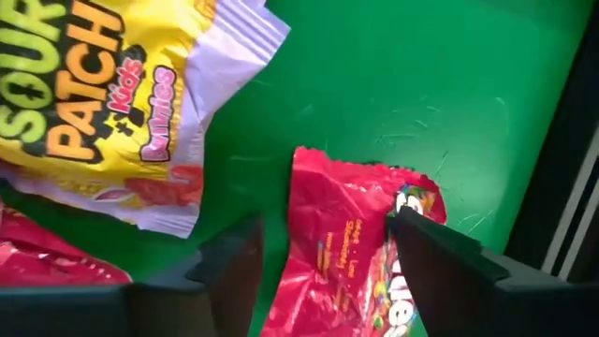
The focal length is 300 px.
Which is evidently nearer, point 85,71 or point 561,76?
point 85,71

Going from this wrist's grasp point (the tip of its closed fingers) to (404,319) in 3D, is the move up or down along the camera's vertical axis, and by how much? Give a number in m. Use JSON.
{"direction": "down", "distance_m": 0.038}

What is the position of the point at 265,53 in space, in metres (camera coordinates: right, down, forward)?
(-0.010, -0.028, 0.074)

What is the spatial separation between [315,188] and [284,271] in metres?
0.032

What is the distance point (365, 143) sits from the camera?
11.5cm

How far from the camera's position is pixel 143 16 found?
2.71 inches

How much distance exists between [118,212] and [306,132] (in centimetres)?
6.4

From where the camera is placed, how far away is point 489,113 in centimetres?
12.6

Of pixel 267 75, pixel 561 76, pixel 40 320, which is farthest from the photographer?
pixel 561 76

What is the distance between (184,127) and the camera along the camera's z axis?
79 mm

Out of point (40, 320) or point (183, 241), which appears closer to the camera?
point (40, 320)

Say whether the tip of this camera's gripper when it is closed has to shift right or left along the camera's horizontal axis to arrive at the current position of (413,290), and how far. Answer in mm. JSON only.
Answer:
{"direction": "right", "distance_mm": 22}

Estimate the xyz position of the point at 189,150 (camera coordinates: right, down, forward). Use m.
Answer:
(-0.032, -0.005, 0.083)

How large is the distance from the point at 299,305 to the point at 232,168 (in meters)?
0.052

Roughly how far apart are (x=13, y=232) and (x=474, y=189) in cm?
16.3

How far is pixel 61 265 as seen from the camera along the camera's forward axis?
86 millimetres

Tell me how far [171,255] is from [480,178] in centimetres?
13.0

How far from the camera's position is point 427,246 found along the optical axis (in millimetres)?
81

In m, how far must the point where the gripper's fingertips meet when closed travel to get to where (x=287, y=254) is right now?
0.024

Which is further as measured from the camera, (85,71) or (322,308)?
(322,308)

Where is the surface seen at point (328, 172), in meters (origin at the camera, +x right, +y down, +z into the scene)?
(0.008, 0.001, 0.108)

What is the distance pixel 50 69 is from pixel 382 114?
0.098 metres

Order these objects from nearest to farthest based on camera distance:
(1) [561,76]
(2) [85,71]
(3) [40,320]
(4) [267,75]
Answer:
(3) [40,320] < (2) [85,71] < (4) [267,75] < (1) [561,76]

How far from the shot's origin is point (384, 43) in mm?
106

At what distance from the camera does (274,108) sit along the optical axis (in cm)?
10.2

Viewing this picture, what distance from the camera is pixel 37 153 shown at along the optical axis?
7.5 cm

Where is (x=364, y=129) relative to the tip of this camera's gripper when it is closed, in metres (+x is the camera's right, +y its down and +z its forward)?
(0.012, -0.033, 0.004)
